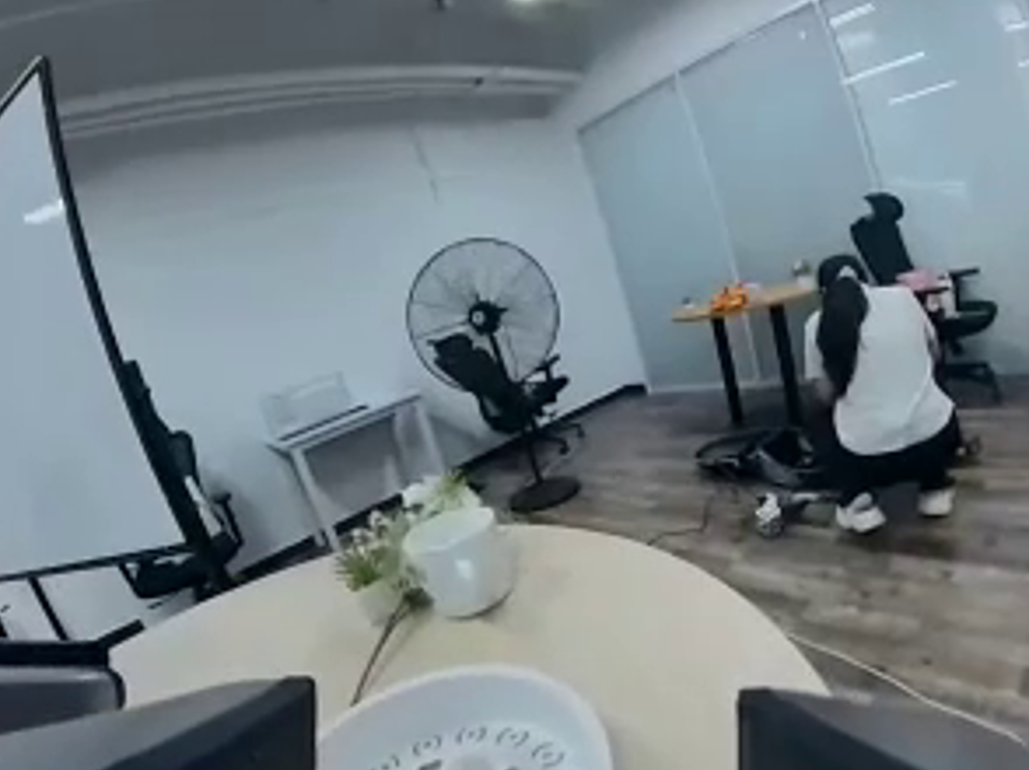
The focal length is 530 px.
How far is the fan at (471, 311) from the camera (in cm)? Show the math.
True size ≈ 77.0 cm
Edges: (407, 311), (558, 311)
Size in the image = 558 - 407 = 151 px
Distance = focal length × true size / size in the image = 530 × 77.0 / 151 = 270.3 cm
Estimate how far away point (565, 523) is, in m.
2.45
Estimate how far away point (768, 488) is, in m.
2.14
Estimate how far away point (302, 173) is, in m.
3.09
